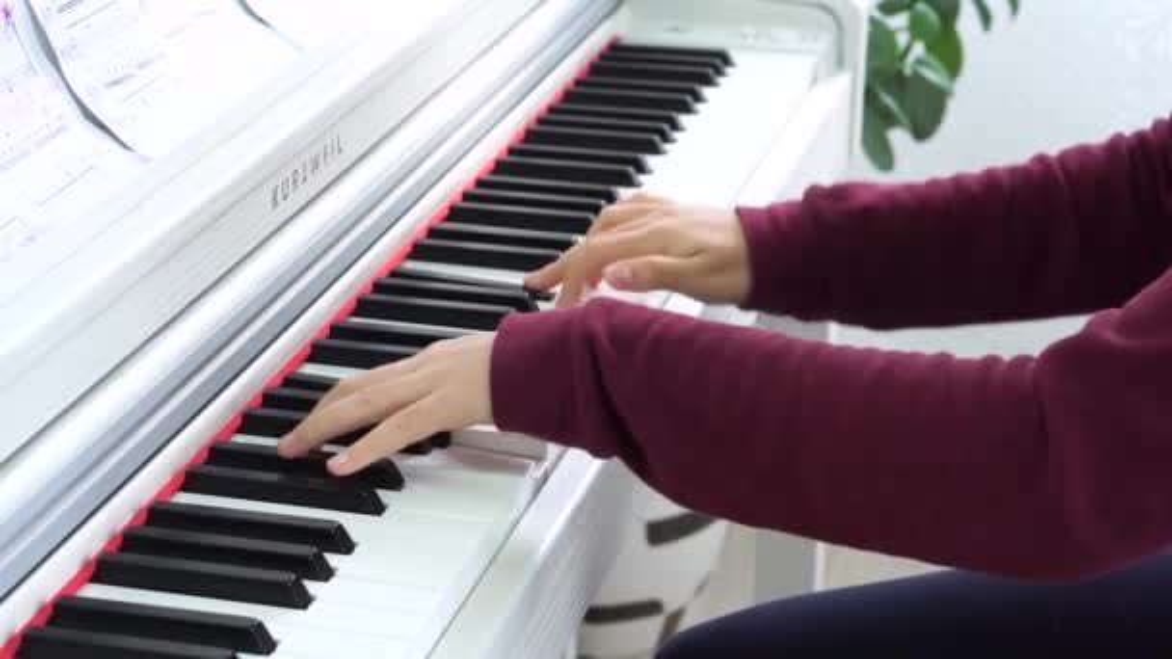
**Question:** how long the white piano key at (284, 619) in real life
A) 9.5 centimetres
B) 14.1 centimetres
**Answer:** B

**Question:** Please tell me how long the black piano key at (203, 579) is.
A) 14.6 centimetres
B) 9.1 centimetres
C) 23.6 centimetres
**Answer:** B

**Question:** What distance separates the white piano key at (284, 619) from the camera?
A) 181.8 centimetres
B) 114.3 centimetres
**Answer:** B

